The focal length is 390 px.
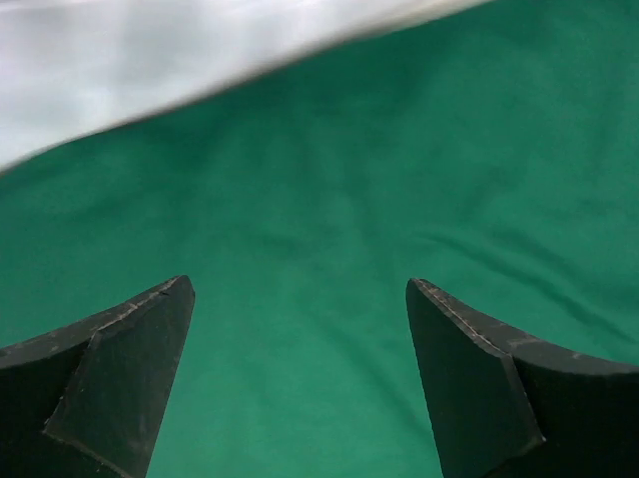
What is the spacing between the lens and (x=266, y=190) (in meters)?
0.259

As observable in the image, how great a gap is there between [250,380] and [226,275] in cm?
8.2

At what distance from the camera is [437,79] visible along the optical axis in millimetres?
253

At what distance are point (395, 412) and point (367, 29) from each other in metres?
0.271

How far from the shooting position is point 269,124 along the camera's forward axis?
25.1cm

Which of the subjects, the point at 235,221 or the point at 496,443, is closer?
the point at 496,443

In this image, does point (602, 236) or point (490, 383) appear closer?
point (490, 383)

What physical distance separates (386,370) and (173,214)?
18.8 centimetres

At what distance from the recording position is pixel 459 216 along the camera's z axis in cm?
27.2

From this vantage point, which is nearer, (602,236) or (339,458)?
(602,236)

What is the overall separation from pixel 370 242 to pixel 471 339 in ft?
0.601

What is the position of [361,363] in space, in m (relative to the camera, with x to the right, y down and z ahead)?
(0.031, 0.092, 0.289)

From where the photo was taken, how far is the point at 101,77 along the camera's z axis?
23.4 centimetres

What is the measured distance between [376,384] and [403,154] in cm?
16.9

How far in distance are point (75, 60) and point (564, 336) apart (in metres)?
0.382

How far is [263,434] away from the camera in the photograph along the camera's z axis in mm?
296

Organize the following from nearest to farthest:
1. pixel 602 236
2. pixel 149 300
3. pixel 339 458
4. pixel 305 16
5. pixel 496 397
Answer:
pixel 496 397
pixel 149 300
pixel 305 16
pixel 602 236
pixel 339 458

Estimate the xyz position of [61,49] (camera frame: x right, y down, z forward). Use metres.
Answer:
(-0.150, -0.110, 0.224)

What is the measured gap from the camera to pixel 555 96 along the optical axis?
0.855ft

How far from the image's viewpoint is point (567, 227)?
0.920 ft

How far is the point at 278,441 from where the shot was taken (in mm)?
298

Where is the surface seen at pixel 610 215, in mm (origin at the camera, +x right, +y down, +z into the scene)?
(207, -17, 281)

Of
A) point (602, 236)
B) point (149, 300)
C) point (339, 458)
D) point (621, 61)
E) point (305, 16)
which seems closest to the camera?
point (149, 300)
